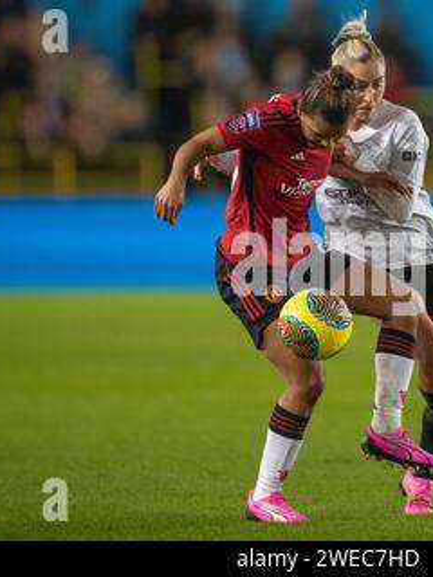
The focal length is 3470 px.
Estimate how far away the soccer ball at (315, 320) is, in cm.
1418.7
